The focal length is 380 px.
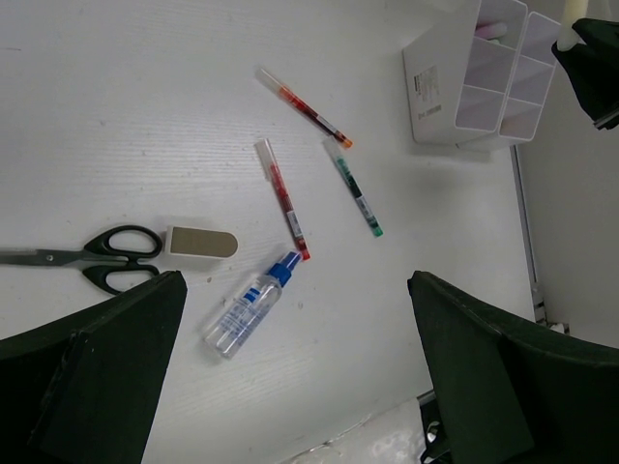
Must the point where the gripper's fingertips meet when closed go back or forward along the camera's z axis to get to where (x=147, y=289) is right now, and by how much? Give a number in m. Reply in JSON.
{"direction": "back", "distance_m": 0.031}

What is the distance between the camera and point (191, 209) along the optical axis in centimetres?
37.2

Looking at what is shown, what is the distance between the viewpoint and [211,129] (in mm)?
388

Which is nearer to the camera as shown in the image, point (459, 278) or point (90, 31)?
point (90, 31)

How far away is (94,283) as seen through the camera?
0.32 m

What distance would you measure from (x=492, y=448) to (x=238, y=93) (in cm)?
39.9

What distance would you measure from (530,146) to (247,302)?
2.072 feet

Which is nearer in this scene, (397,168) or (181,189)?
(181,189)

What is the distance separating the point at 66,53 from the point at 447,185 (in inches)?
19.49

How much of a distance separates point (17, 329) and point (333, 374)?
0.31 meters

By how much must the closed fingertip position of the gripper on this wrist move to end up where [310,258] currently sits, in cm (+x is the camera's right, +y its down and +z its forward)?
(0.4, 0.8, 28.9)

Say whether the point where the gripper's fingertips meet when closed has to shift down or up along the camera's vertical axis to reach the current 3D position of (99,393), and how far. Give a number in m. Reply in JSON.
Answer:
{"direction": "down", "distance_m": 0.021}

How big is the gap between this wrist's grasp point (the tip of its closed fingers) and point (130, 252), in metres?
0.24

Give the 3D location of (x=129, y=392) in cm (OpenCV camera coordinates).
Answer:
(-5.1, 4.3, 10.4)

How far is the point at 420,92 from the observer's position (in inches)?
20.57

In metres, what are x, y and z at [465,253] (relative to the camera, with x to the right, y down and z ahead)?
(0.238, 0.025, 0.585)

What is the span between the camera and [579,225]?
0.66 m

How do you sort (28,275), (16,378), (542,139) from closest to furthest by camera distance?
1. (16,378)
2. (28,275)
3. (542,139)

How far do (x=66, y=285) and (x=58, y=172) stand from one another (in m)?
0.10

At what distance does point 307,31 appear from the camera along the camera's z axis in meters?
0.46

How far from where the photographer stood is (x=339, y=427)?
0.44 metres

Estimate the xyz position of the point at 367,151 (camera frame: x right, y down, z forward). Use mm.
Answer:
(72, -113, 496)

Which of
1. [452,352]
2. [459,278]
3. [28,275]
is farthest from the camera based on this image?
[459,278]

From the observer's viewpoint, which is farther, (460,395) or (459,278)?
(459,278)

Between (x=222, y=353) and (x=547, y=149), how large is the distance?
2.204 feet

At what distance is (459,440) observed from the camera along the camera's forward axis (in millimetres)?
104

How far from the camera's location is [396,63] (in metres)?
0.54
